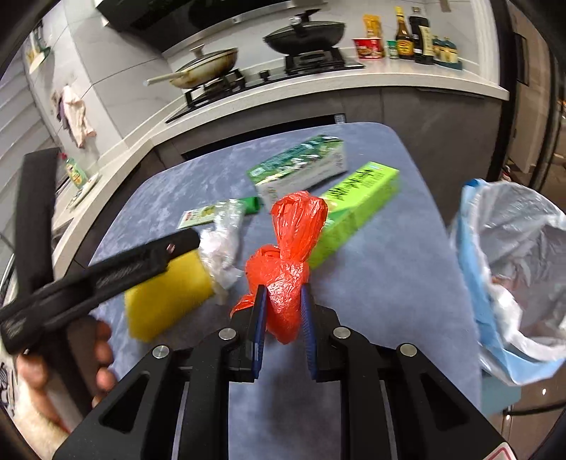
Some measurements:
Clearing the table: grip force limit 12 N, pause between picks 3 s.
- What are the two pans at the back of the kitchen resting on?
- The stovetop
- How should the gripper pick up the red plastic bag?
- Pinch the twisted part gently and lift slowly so the thin plastic doesn't tear.
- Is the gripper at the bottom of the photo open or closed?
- It is partly open, with a narrow gap between its two fingertips.
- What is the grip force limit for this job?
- 12 N
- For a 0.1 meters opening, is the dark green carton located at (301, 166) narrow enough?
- Yes.
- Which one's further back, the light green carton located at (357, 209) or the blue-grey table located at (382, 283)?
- The light green carton.
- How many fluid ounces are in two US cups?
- 16 fluid ounces
